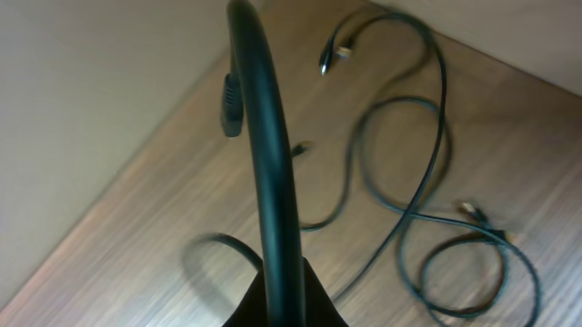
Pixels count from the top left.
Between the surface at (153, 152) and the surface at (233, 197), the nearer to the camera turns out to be the surface at (233, 197).
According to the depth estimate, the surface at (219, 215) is 44.2 cm from the camera.
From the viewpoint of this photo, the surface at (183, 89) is 52.1 cm away.
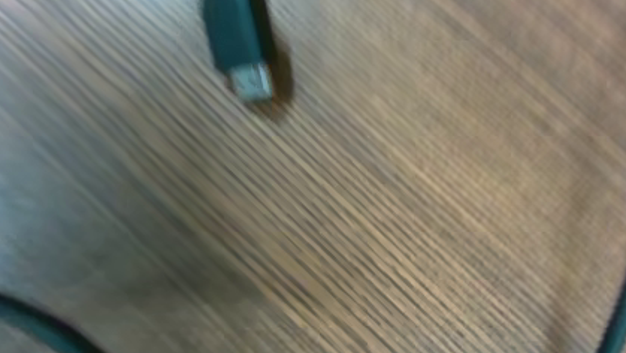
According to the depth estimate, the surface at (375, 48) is 16.1 cm from the camera.
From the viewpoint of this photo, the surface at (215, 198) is 15.6 cm away.
